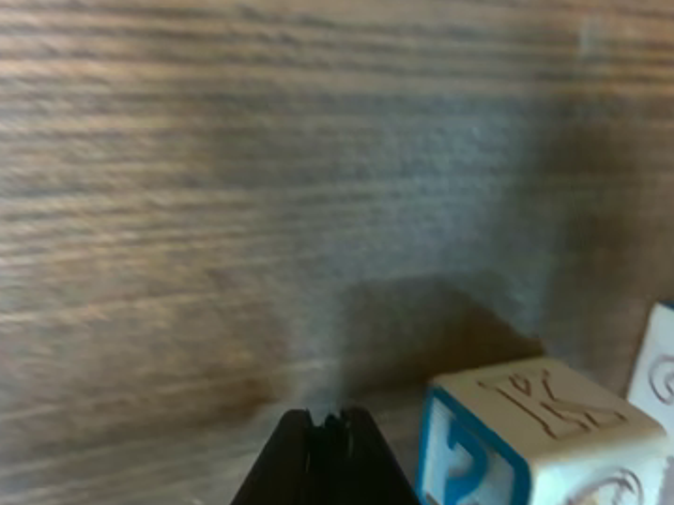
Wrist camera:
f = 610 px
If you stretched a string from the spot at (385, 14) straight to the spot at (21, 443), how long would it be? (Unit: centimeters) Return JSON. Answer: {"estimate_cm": 8.4}
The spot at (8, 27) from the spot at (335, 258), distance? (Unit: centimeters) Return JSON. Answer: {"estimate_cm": 5.7}
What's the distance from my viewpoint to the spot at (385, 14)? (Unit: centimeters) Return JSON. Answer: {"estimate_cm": 9.2}
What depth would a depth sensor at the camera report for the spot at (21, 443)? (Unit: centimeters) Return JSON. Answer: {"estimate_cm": 8.9}
